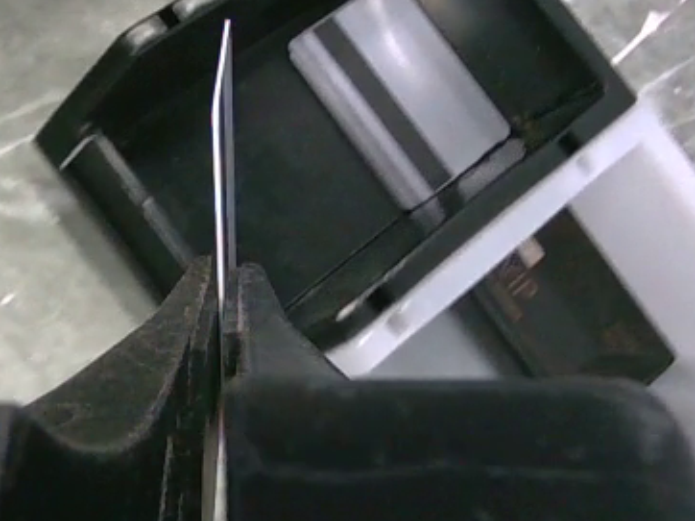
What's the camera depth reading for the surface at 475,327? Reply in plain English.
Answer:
The surface at 475,327 lies at roughly 13.1 inches from the camera.
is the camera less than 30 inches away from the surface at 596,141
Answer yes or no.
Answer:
Yes
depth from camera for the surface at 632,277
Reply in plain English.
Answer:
The camera's distance to the surface at 632,277 comes out to 13.2 inches.
